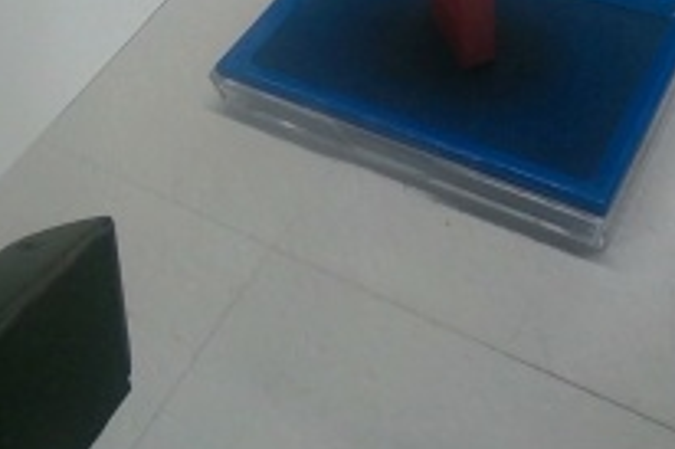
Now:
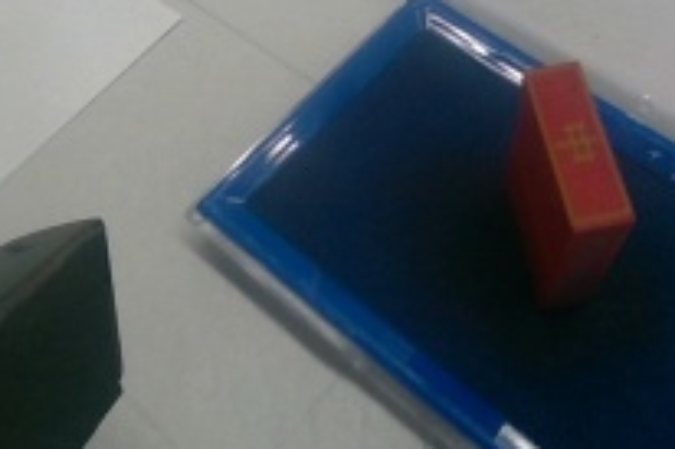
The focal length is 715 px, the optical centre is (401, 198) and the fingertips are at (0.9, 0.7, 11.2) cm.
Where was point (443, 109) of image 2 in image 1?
out of view
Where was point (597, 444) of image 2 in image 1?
[516, 132]
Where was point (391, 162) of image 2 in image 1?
[349, 14]
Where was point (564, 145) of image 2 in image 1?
out of view
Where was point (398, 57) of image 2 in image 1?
out of view
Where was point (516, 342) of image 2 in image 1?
[451, 91]
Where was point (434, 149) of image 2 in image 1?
[376, 1]
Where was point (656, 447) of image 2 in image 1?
[557, 124]
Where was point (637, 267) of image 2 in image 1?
[525, 34]
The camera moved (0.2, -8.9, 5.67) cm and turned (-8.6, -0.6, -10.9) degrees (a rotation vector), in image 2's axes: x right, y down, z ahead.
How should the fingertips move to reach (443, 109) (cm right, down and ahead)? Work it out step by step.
In image 1: out of view, so can't triangulate
Depth ≈ 17.4 cm
Right of the camera = (x - centre x) · depth / focal length = (443 - 401) · 17.4 / 715 = 1.0 cm
Down from the camera = (y - centre y) · depth / focal length = (109 - 198) · 17.4 / 715 = -2.2 cm
From the fingertips = (right, down, depth) - fingertips = (1.0, -2.2, 17.4) - (0.9, 0.7, 11.2) = (0.1, -2.9, 6.2) cm
Is that point where the fingertips would close? no
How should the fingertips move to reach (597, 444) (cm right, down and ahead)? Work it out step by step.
In image 1: (516, 132)
Lens distortion: small
With the camera's turn undone = (516, 132) rotated by (8.6, 0.6, 10.9) degrees = (547, 46)
Parallax in y = 46 - 444 = -398 px
Pixels from centre = 46 - 198 = -152 px
Depth = (focal length · move down - pixels from centre · move ahead) / parallax = (715 · (-8.9) - (-152) · 5.67) / (-398) = (-6363.5 - (-861.84)) / (-398) = -5501.66 / (-398) = 13.8 cm
Right of the camera = (x - centre x) · depth / focal length = (597 - 401) · 13.8 / 715 = 3.8 cm
Down from the camera = (y - centre y) · depth / focal length = (444 - 198) · 13.8 / 715 = 4.7 cm
From the fingertips = (right, down, depth) - fingertips = (3.8, 4.7, 13.8) - (0.9, 0.7, 11.2) = (2.9, 4.0, 2.6) cm
Is that point where the fingertips would close? no
